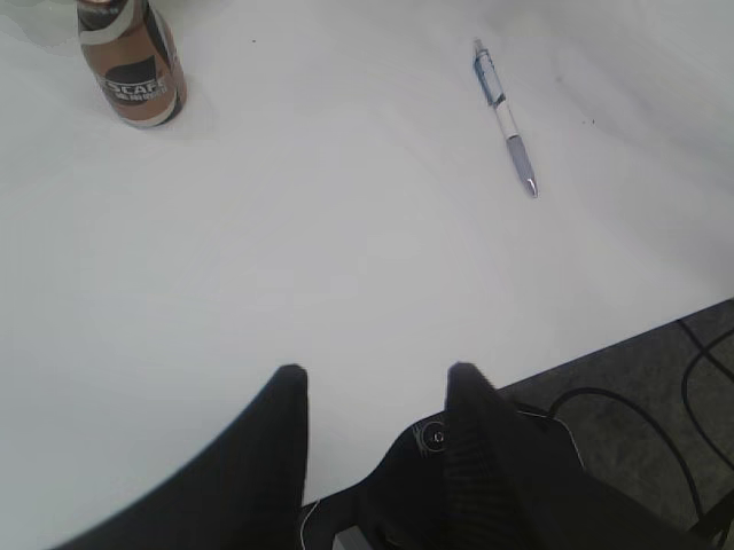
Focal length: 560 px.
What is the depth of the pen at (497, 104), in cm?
49.6
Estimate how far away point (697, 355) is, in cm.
136.6
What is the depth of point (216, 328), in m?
0.404
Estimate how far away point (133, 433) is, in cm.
38.0
